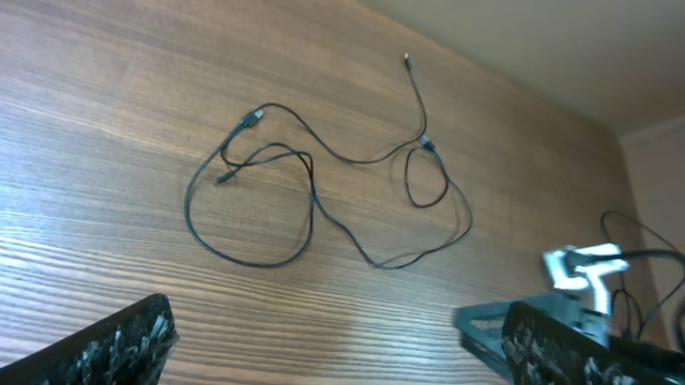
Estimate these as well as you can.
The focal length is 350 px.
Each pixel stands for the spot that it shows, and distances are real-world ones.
**Question:** Point 79,150 and point 73,265: distance? Tell me briefly.
**Answer:** Roughly 11.9 cm in a straight line.

**Question:** Tell me how far into the scene point 658,262 sits, measured from the camera. Tell me briefly.
**Answer:** Approximately 80.7 cm.

**Question:** Compared with point 78,318, is point 452,149 farther from the camera?
**Answer:** Yes

**Question:** I'm trying to figure out if point 258,337 or point 73,265 is closer to the camera. Which? Tell me briefly.
**Answer:** Point 73,265 is closest.

**Question:** depth of point 79,150
Tell me briefly.
**Answer:** The depth is 35.8 cm.

